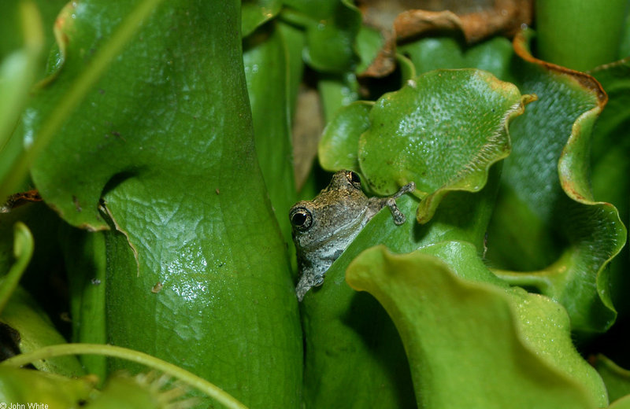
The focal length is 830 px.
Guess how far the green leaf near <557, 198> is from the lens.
~14.2 cm
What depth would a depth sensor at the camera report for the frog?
~15.4 cm
